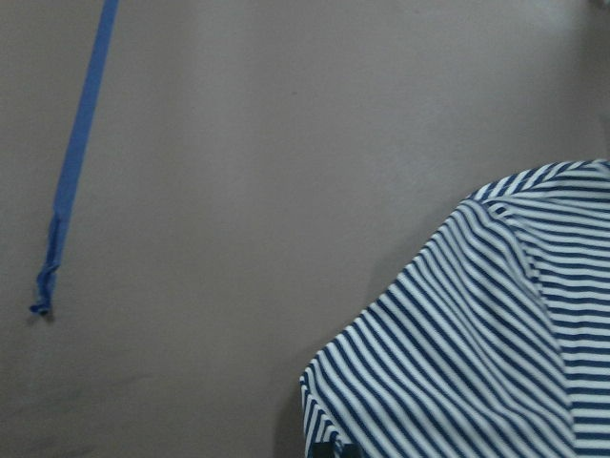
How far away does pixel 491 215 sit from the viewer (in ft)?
0.771

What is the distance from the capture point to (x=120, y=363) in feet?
0.640

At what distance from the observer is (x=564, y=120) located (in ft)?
0.937

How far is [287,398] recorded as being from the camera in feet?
0.634

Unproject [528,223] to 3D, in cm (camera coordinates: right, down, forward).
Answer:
(11.9, -0.4, 23.7)

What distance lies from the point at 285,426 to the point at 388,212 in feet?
0.396

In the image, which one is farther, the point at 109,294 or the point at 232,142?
the point at 232,142

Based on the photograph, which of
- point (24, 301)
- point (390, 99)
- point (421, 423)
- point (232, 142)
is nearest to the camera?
point (421, 423)

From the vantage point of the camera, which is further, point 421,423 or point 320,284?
point 320,284

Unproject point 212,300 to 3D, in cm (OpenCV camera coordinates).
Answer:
(-4.5, 3.3, 21.2)

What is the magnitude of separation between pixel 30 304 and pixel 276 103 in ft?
0.566

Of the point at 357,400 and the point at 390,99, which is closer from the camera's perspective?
the point at 357,400

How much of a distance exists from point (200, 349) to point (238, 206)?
0.253 ft

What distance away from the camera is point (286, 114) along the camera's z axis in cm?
27.1

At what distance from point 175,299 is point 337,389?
86 millimetres

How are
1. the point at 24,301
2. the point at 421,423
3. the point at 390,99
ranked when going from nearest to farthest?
the point at 421,423
the point at 24,301
the point at 390,99

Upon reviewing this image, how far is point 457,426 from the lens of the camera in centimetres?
18.4

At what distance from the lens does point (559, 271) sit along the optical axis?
0.227 metres

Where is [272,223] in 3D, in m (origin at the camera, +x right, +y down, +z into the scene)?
(-0.018, -0.004, 0.234)

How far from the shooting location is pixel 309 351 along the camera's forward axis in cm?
20.4

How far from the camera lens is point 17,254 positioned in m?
0.216

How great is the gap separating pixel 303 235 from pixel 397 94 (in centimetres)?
12.1

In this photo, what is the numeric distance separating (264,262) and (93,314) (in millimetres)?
82
